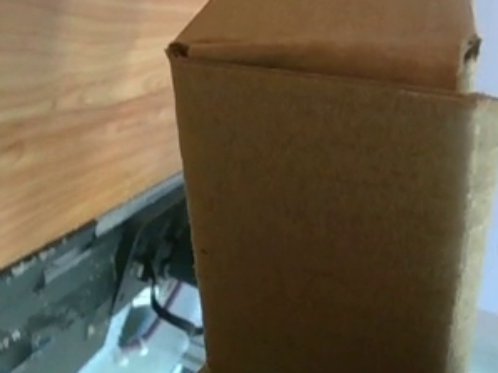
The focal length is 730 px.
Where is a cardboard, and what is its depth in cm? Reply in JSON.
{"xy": [341, 141], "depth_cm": 7.5}
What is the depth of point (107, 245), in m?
0.429
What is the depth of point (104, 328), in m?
0.479
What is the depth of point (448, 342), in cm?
8.6
